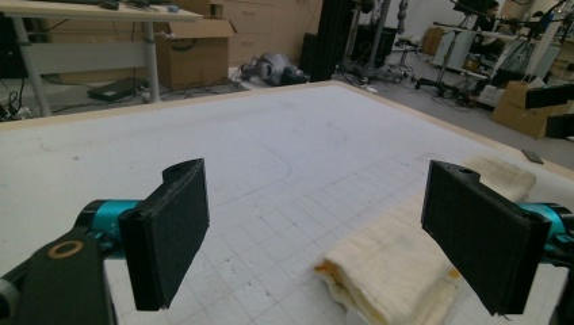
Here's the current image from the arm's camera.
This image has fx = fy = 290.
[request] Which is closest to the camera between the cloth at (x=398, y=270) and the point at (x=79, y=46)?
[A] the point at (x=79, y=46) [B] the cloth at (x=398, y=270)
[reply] B
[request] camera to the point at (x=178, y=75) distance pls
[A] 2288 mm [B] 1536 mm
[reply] A
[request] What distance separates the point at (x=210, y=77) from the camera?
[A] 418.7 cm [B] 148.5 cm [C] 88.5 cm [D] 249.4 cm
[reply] D
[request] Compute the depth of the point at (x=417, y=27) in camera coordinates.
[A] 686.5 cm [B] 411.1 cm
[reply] B
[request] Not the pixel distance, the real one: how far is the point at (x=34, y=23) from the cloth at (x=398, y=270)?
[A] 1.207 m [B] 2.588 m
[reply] B
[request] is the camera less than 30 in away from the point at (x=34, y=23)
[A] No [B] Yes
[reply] A
